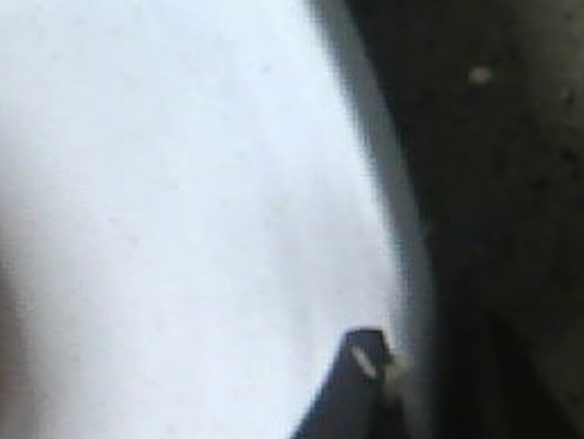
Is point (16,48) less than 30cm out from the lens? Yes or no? Yes.
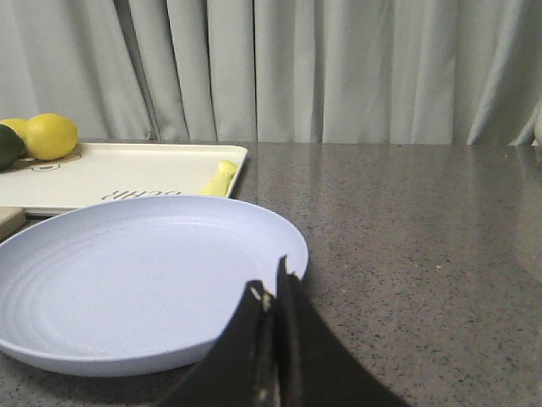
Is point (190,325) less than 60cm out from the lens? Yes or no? Yes.
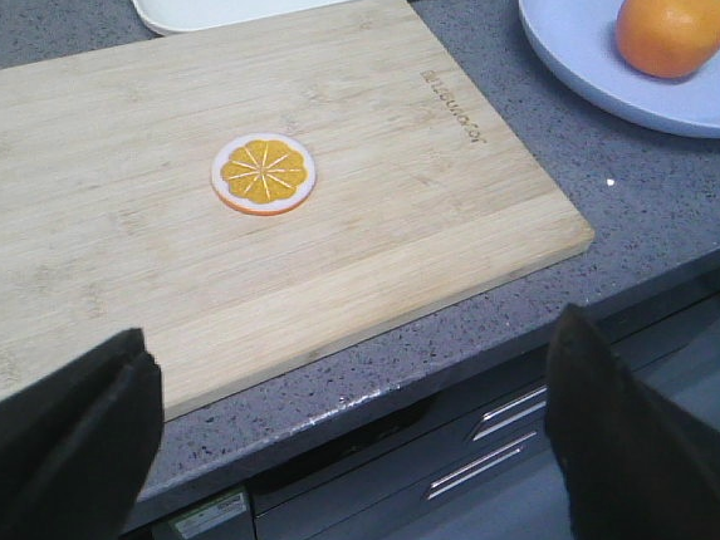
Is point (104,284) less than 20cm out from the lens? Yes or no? No.
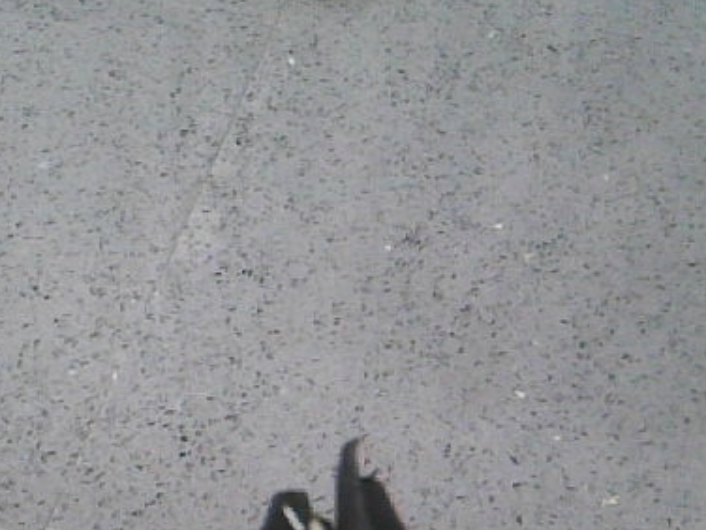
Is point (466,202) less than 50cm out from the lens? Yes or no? Yes.
